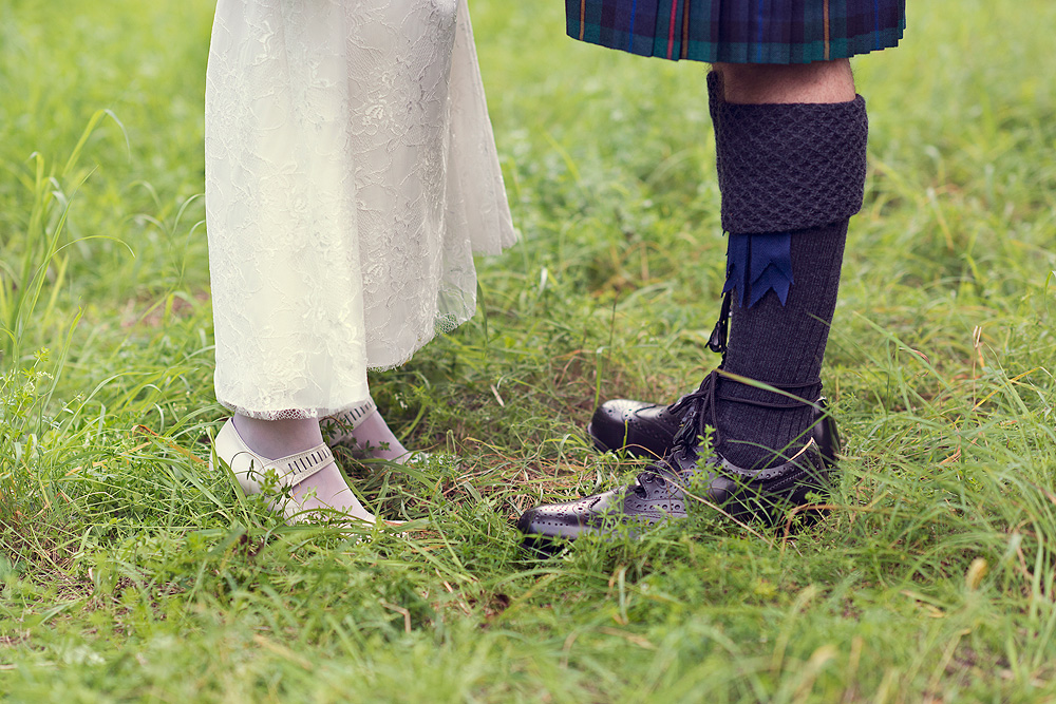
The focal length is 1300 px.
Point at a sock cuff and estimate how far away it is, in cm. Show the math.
Pixel: (789, 163)
Edge pixels: (717, 167), (865, 160)
Size in the image = sqrt((865 - 717)^2 + (167 - 160)^2) = 148 px
True size: about 14.1 cm
Distance from the camera = focal length * true size / size in the image = 1300 * 14.1 / 148 = 123.9 cm
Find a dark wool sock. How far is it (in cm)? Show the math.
Pixel: (816, 215)
Edge pixels: (766, 465), (797, 105)
Size in the image = sqrt((797 - 766)^2 + (465 - 105)^2) = 361 px
True size: about 35.4 cm
Distance from the camera = focal length * true size / size in the image = 1300 * 35.4 / 361 = 127.5 cm
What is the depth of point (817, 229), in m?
1.258
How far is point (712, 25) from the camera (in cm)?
120.7
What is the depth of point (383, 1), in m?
1.232
